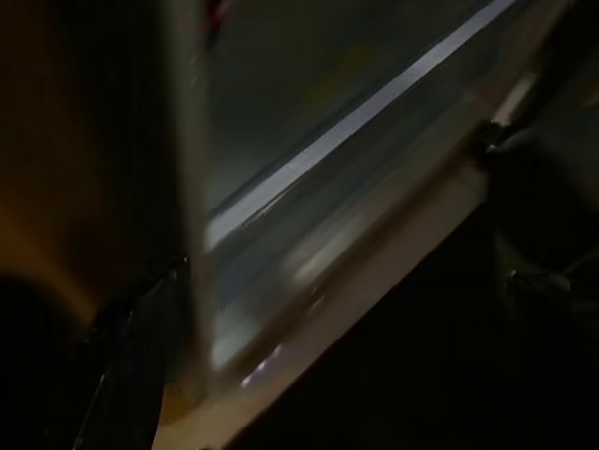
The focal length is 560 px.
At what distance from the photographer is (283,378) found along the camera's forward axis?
0.607 metres

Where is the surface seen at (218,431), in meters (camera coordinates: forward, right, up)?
(0.572, -0.084, -0.212)

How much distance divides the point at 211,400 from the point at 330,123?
35.0 centimetres

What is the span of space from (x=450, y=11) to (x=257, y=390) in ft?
1.366

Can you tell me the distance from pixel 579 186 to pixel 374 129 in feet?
0.496

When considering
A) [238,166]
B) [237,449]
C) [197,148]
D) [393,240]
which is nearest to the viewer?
[197,148]

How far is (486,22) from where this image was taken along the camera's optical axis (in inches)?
17.53

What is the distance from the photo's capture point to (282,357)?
0.616m

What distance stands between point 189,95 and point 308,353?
1.612 feet

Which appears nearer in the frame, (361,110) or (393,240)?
(361,110)

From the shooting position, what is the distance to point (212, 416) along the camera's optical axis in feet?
1.895

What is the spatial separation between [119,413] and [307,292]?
0.488m

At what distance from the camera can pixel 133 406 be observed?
83mm

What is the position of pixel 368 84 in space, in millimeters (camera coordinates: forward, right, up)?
(392, 49, 100)

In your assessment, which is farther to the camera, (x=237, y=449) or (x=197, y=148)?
(x=237, y=449)

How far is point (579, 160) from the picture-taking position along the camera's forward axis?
31.1 centimetres

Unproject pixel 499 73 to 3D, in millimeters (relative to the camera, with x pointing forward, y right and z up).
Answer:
(652, 237, 180)

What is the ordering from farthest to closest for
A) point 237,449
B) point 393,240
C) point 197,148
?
point 393,240
point 237,449
point 197,148

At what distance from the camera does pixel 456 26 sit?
0.443 meters

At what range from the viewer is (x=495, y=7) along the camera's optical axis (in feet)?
1.479

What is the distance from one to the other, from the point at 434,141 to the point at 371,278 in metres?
0.179

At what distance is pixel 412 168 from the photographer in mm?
617

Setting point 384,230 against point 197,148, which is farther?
point 384,230
